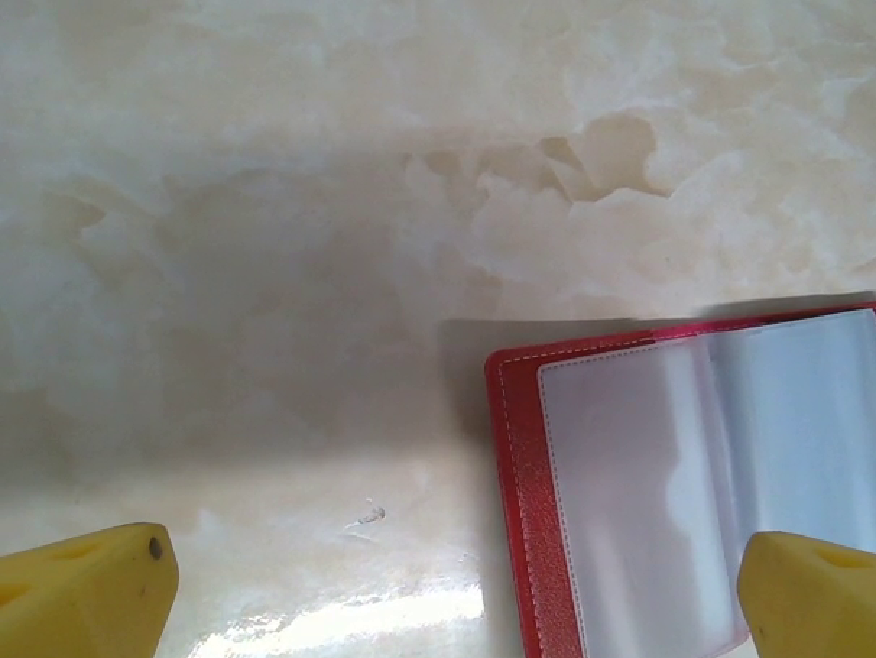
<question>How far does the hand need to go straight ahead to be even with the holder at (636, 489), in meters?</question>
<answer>0.067 meters</answer>
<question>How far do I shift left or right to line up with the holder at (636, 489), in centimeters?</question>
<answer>Right: 5.4 centimeters</answer>
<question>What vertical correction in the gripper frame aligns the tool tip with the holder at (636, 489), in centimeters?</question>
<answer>Down: 4.2 centimeters</answer>
